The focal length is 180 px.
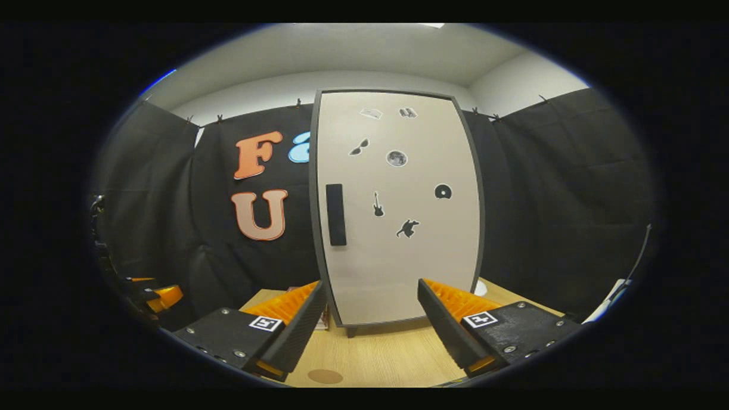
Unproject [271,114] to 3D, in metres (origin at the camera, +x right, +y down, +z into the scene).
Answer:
(-0.549, -0.627, 0.815)

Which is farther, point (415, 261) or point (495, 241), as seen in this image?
point (495, 241)

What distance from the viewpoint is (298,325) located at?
2.89 inches

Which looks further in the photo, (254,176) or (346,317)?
(254,176)

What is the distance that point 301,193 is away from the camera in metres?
0.897

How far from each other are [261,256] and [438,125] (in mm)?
1051

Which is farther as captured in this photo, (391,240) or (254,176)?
(254,176)

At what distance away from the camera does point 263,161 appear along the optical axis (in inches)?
32.62

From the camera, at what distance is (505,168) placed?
90.0cm

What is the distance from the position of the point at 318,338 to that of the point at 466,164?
0.721 metres

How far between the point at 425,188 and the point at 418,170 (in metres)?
0.044

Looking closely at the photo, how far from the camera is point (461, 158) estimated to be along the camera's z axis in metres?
0.363

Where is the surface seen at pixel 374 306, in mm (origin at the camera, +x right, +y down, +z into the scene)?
(23, 270, 362)

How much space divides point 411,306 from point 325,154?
44.2cm

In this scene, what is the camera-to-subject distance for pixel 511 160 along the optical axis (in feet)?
2.785

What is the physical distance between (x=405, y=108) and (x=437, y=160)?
0.165m

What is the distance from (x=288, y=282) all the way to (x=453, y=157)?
1.045 m

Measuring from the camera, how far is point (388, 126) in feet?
1.186

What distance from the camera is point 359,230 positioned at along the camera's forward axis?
0.358 m

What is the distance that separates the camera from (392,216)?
14.17 inches

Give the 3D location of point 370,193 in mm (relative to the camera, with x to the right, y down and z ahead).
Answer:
(12, -26, 359)
